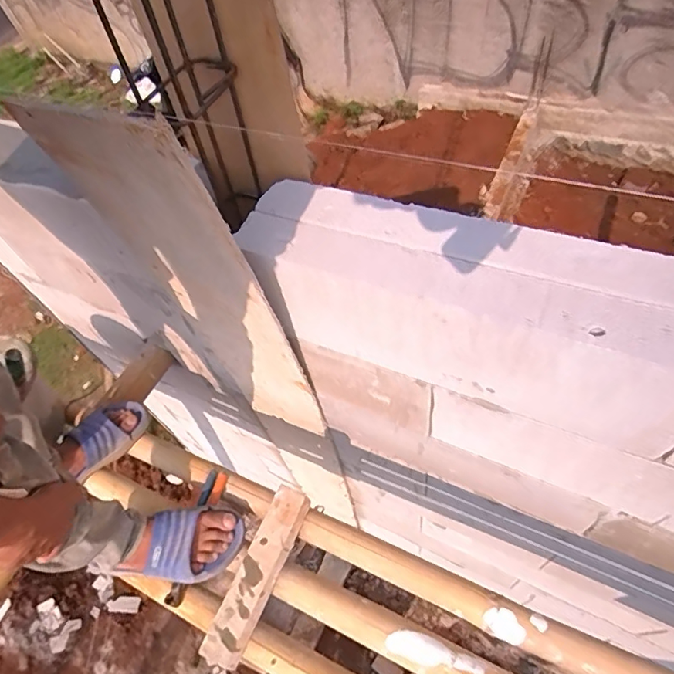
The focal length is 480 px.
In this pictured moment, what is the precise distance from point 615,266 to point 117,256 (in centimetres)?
78.2

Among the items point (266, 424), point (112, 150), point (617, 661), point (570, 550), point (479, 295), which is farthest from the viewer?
point (266, 424)

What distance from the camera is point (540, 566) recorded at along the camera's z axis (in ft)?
4.035

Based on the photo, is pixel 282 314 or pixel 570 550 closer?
pixel 282 314

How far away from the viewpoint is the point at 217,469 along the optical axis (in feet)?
3.073

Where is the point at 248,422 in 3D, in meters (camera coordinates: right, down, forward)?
(-0.253, 0.242, 1.372)

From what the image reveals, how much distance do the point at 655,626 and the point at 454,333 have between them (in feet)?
3.522

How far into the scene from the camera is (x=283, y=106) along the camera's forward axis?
0.625m

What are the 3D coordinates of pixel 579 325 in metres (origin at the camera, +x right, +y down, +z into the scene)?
(0.254, -0.013, 0.516)

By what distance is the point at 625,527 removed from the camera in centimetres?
82.3

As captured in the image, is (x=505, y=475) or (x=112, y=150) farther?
(x=505, y=475)

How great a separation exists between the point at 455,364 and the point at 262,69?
45.8cm

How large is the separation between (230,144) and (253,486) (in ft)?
1.989

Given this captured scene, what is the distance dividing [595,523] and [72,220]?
3.461ft

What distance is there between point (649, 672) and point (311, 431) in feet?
2.365

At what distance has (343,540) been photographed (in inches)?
32.93

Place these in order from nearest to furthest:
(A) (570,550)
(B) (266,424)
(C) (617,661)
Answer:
1. (C) (617,661)
2. (A) (570,550)
3. (B) (266,424)

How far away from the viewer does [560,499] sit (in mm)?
846

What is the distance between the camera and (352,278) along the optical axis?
0.614m

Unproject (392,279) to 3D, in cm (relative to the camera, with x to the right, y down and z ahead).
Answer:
(6.9, -7.3, 60.1)

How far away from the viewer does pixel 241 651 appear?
74.8 cm

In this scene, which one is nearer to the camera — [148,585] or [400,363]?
[400,363]

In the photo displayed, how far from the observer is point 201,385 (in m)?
1.337
